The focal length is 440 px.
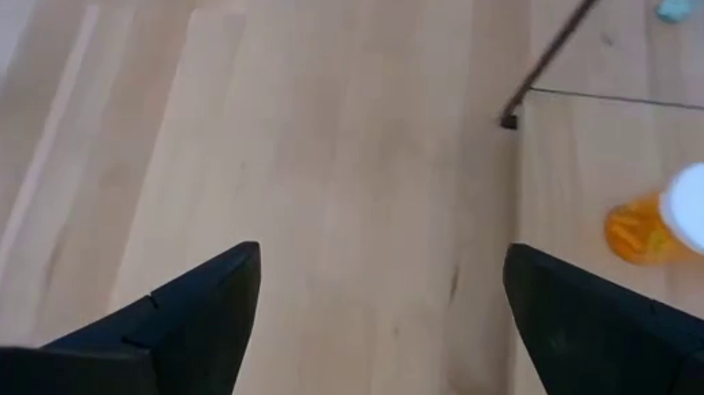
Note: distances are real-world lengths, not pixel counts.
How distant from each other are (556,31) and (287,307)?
30.7cm

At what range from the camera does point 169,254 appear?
1.042 feet

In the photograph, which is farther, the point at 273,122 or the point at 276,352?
the point at 273,122

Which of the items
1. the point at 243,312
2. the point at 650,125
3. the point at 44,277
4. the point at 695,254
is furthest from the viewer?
the point at 44,277

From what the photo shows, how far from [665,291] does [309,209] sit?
23.1 centimetres

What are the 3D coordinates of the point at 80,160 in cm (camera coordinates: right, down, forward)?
(-21.3, -2.9, 33.8)

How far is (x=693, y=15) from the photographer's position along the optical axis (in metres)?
0.365

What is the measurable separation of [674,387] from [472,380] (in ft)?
0.838

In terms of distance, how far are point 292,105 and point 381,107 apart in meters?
0.070

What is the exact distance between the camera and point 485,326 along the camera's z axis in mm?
302

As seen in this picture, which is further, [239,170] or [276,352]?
[239,170]

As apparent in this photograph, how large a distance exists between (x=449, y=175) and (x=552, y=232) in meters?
0.086

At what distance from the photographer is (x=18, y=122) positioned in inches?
13.66

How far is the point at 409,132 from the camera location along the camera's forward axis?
341 millimetres

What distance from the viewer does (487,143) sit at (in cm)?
33.7

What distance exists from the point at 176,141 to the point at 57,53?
0.455 ft

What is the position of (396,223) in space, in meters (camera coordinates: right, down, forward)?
(0.032, 0.019, 0.322)

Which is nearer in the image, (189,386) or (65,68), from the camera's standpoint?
(189,386)

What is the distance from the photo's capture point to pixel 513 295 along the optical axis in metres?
0.102

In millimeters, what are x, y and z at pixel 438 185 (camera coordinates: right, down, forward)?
(64, -9, 329)

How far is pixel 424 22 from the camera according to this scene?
367 mm

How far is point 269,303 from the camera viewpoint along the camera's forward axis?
1.009 ft

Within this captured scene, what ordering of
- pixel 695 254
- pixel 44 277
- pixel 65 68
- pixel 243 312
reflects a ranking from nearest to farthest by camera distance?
pixel 243 312 < pixel 695 254 < pixel 44 277 < pixel 65 68
